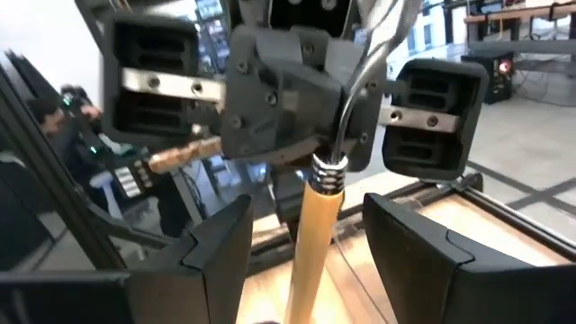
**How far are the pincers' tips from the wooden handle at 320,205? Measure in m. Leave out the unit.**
0.023

